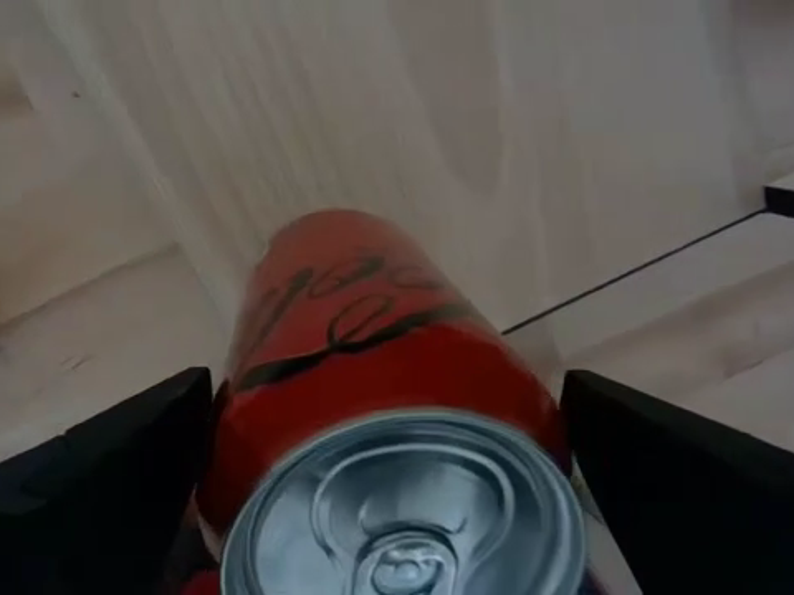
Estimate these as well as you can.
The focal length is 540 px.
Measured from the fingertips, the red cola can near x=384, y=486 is 3 cm away.
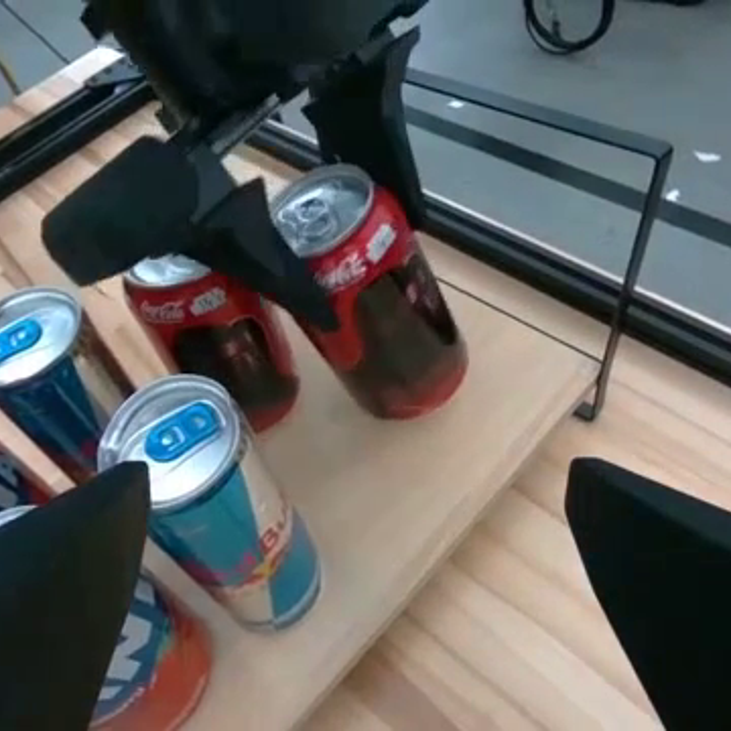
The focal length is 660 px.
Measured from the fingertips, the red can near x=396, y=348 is 19 cm away.
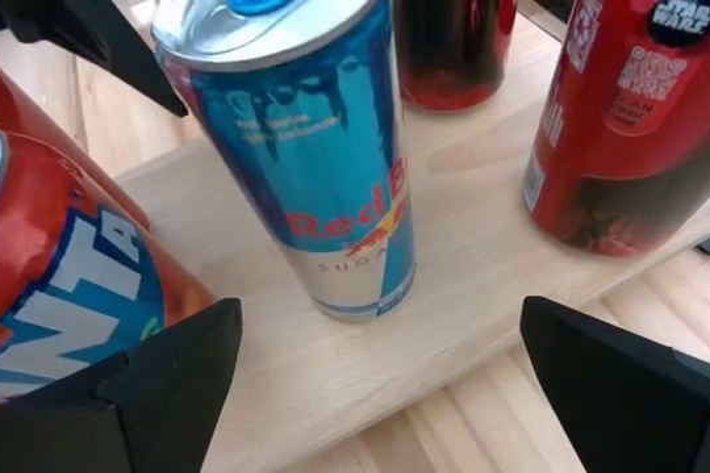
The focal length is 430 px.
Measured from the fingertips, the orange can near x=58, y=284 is 8 cm away.
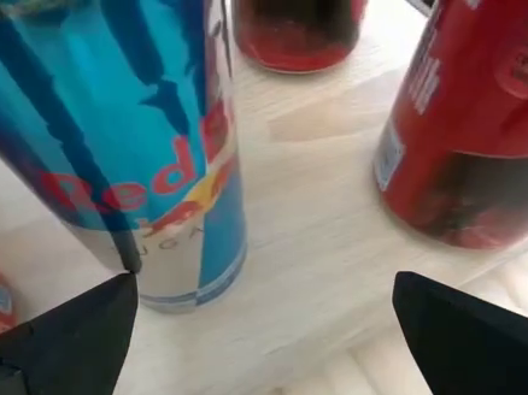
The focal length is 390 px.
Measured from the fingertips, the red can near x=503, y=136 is 7 cm away.
